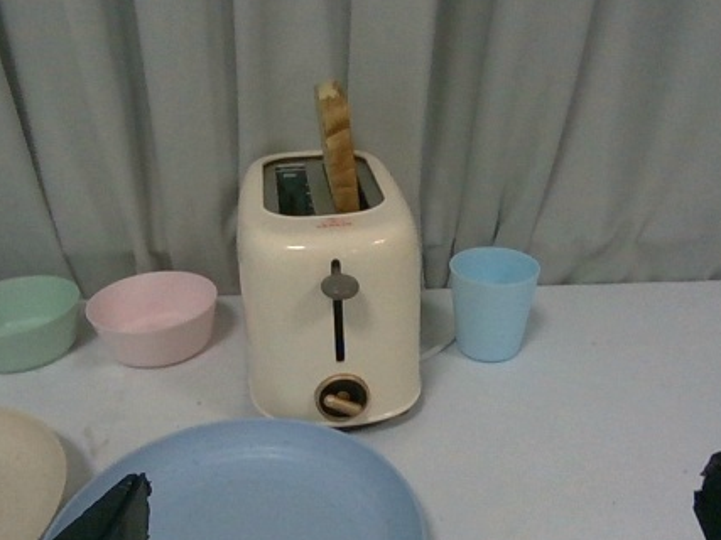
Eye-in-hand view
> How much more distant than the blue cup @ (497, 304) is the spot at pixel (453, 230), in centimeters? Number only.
11.4
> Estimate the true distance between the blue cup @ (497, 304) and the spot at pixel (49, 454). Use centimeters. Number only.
36.4
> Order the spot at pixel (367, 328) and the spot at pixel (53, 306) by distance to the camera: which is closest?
spot at pixel (367, 328)
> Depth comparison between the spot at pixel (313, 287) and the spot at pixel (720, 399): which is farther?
spot at pixel (720, 399)
